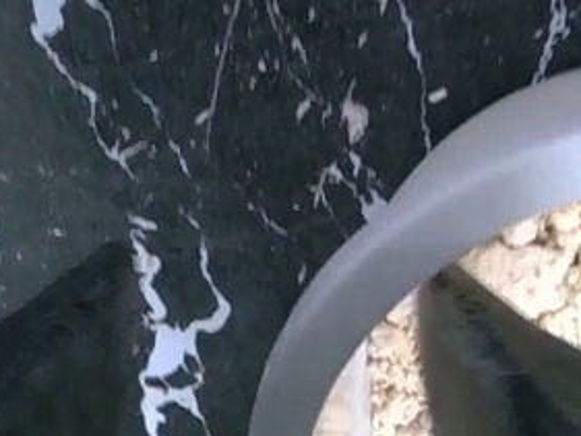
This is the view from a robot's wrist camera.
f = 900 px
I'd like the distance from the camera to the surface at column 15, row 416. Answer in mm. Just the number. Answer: 83
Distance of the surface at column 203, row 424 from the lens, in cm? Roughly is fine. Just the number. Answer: 23
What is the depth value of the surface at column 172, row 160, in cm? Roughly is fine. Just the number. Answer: 20
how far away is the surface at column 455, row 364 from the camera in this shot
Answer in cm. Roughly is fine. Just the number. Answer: 11
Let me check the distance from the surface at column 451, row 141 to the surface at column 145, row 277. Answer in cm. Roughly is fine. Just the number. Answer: 8
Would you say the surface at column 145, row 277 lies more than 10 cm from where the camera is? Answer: Yes
